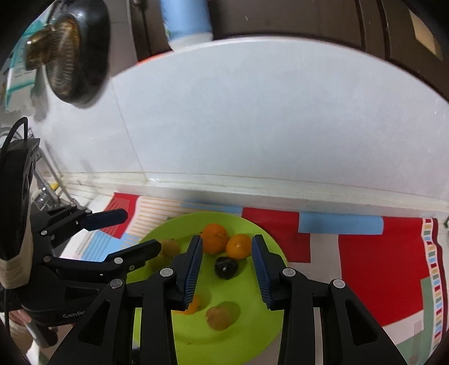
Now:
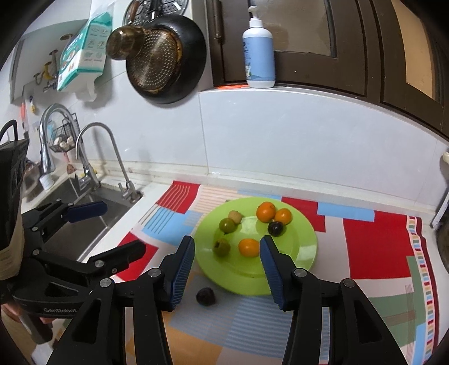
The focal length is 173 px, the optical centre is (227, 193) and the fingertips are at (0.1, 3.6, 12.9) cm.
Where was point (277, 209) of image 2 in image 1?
[230, 235]
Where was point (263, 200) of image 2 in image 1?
[211, 219]
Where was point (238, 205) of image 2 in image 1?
[178, 227]
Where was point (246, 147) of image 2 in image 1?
[179, 140]
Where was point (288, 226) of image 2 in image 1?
[248, 260]
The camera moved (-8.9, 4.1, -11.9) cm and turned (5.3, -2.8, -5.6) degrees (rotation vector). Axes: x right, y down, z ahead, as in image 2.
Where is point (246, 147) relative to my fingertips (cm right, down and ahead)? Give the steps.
Same point in image 1: (179, 140)
Lens distortion: small
With the camera's turn undone = (179, 140) rotated by (-5.3, 2.8, 5.6) degrees = (193, 154)
Parallax in x = 193 - 246 = -53 px
Pixels from centre = 193 - 227 = -34 px
Depth = (focal length * move right - pixels from centre * move ahead) / parallax = (173 * (-8.9) - (-34) * (-11.9)) / (-53) = (-1539.7 - 404.6) / (-53) = -1944.3 / (-53) = 36.7 cm
Right of the camera ~ 4.2 cm
Down from the camera ~ -10.0 cm
Offset = (right, down, depth) - fingertips = (4.2, -10.0, 36.7) - (0.1, 3.6, 12.9) = (4.1, -13.6, 23.8) cm
Between the fingers? no
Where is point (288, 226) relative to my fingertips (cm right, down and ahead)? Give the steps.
Same point in image 1: (248, 260)
Lens distortion: small
With the camera's turn undone = (248, 260) rotated by (-5.3, 2.8, 5.6) degrees = (250, 282)
Parallax in y = 282 - 226 = 56 px
Pixels from centre = 282 - 193 = 89 px
Depth = (focal length * move down - pixels from centre * move ahead) / parallax = (173 * 4.1 - 89 * (-11.9)) / 56 = (709.3 - (-1059.1)) / 56 = 1768.4 / 56 = 31.6 cm
Right of the camera ~ 11.9 cm
Down from the camera ~ 6.4 cm
Offset = (right, down, depth) - fingertips = (11.9, 6.4, 31.6) - (0.1, 3.6, 12.9) = (11.8, 2.8, 18.7) cm
Between the fingers? no
